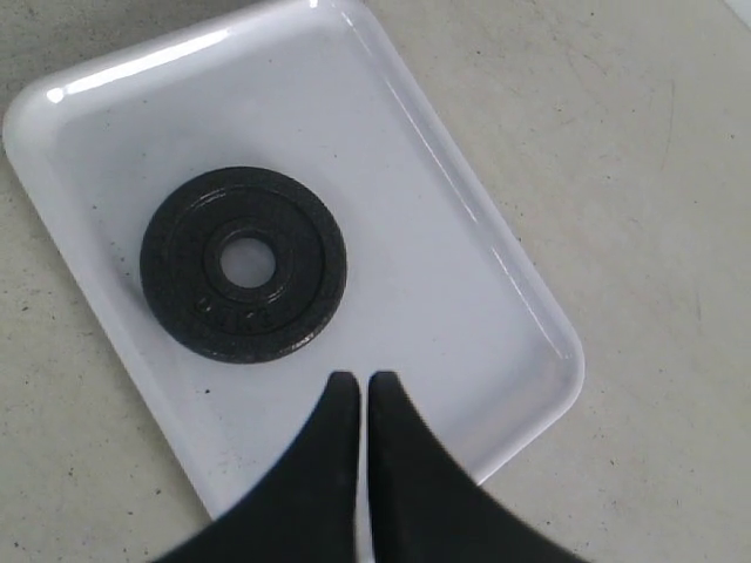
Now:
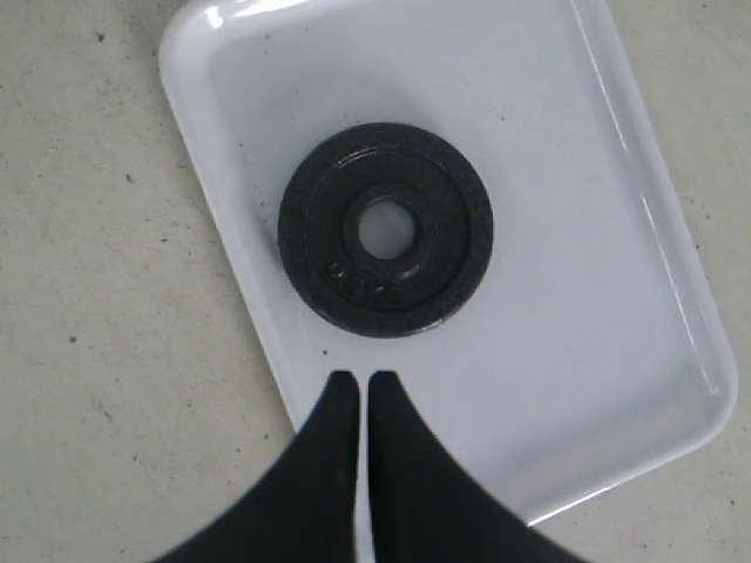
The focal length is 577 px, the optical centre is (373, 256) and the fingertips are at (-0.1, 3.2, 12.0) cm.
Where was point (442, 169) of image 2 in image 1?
[288, 199]
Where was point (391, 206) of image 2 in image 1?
[248, 240]
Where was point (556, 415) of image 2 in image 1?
[437, 407]
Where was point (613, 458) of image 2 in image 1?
[495, 437]
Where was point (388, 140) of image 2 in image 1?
[235, 180]
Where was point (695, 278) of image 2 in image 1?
[524, 265]
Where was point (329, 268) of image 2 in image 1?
[197, 303]
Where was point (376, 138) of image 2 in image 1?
[222, 181]
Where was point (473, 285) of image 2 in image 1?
[336, 297]
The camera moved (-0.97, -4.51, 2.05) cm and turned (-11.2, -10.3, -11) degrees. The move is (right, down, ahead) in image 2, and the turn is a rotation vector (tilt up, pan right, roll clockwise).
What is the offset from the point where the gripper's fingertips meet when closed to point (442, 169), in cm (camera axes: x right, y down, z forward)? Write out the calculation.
In image 1: (288, 199)
Lens distortion: small
With the camera's turn undone = (288, 199) rotated by (11.2, 10.3, 11) degrees = (415, 77)
Shift in y = 77 - 169 = -92 px
Pixels from centre = 77 - 256 = -179 px
Depth = (focal length * move down - pixels from centre * move ahead) / shift = (577 * (-4.51) - (-179) * 2.05) / (-92) = (-2602.27 - (-366.95)) / (-92) = -2235.32 / (-92) = 24.3 cm
Right of the camera = (x - centre x) * depth / focal length = (442 - 373) * 24.3 / 577 = 2.9 cm
Down from the camera = (y - centre y) * depth / focal length = (169 - 256) * 24.3 / 577 = -3.7 cm
From the fingertips = (right, down, depth) - fingertips = (2.9, -3.7, 24.3) - (-0.1, 3.2, 12.0) = (3.0, -6.9, 12.3) cm
Between the fingers? no
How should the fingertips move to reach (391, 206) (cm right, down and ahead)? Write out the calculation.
In image 1: (248, 240)
Lens distortion: small
With the camera's turn undone = (248, 240) rotated by (11.2, 10.3, 11) degrees = (368, 113)
Shift in y = 113 - 206 = -93 px
Pixels from centre = 113 - 256 = -143 px
Depth = (focal length * move down - pixels from centre * move ahead) / shift = (577 * (-4.51) - (-143) * 2.05) / (-93) = (-2602.27 - (-293.15)) / (-93) = -2309.12 / (-93) = 24.8 cm
Right of the camera = (x - centre x) * depth / focal length = (391 - 373) * 24.8 / 577 = 0.8 cm
Down from the camera = (y - centre y) * depth / focal length = (206 - 256) * 24.8 / 577 = -2.1 cm
From the fingertips = (right, down, depth) - fingertips = (0.8, -2.1, 24.8) - (-0.1, 3.2, 12.0) = (0.9, -5.3, 12.8) cm
Between the fingers? no
